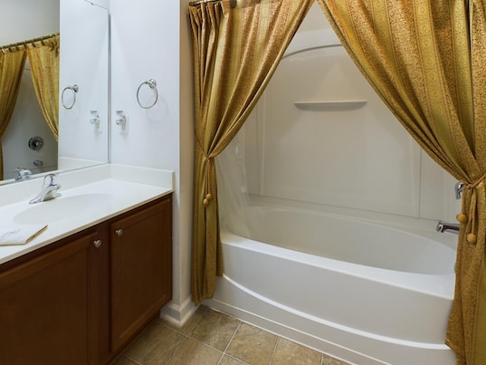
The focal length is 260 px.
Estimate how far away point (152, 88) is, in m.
1.62
